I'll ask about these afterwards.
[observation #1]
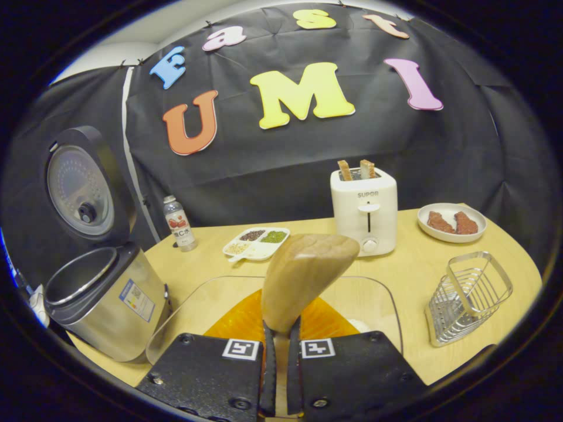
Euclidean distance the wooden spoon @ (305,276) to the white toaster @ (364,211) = 27 centimetres
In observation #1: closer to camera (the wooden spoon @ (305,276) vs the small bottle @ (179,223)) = the wooden spoon
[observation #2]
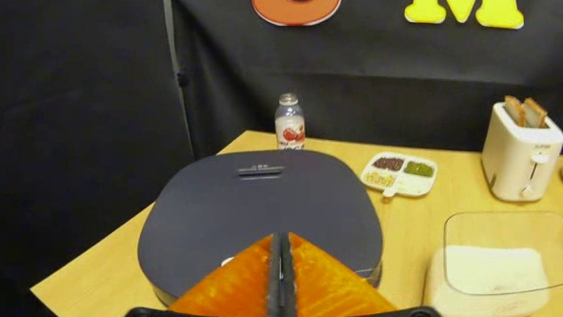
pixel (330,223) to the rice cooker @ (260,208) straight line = 7 centimetres
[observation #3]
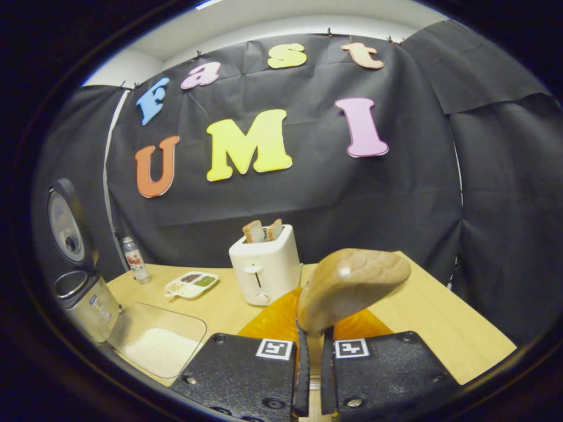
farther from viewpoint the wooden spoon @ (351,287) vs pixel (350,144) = pixel (350,144)
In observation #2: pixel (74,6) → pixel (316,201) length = 86 centimetres
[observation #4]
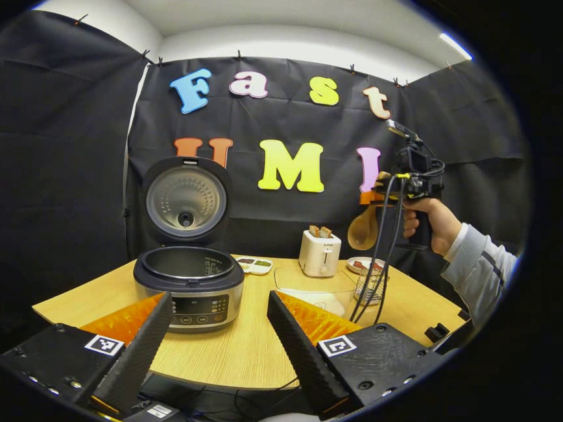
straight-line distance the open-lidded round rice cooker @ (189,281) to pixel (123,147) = 102 centimetres
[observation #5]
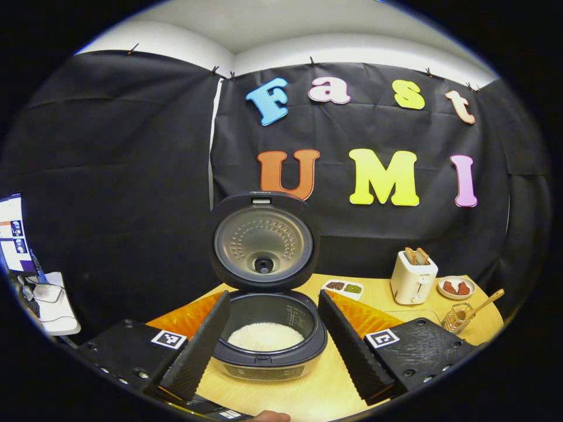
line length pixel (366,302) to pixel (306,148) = 77 centimetres
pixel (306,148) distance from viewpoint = 84 centimetres
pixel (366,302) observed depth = 52 centimetres
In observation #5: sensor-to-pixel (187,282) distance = 89 centimetres
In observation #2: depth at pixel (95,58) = 73 centimetres
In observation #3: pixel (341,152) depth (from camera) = 64 centimetres
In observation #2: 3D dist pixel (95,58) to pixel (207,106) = 41 centimetres
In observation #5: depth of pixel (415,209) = 70 centimetres
